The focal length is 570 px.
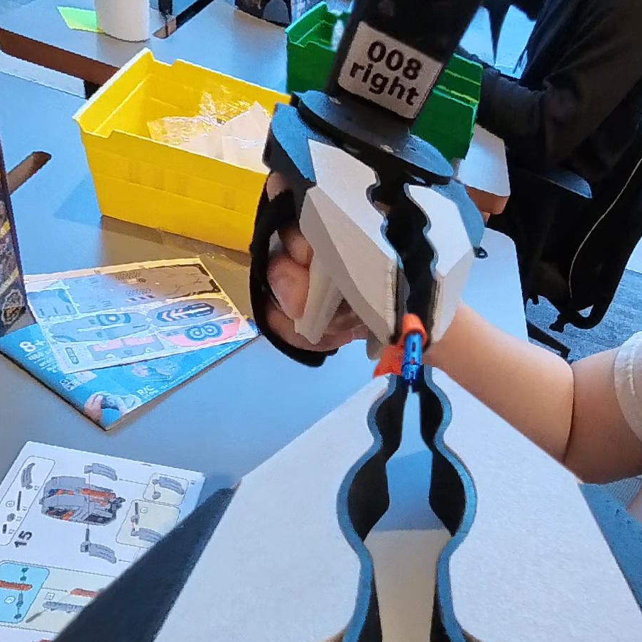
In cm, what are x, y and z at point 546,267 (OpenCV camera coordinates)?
(54.8, -12.2, 134.4)

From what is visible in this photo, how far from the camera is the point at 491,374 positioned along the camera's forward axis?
410mm

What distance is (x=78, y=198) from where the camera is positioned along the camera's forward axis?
0.702 meters

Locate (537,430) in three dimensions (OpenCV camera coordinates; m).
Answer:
(0.168, 0.084, 0.411)

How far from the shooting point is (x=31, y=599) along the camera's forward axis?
0.356 m

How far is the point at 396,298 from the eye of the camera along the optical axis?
0.170 m

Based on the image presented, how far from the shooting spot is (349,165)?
0.228 m

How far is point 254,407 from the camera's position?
1.689 feet

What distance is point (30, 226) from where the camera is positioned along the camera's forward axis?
0.648 metres

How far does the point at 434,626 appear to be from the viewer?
0.370 m

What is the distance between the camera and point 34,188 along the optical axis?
2.303 ft
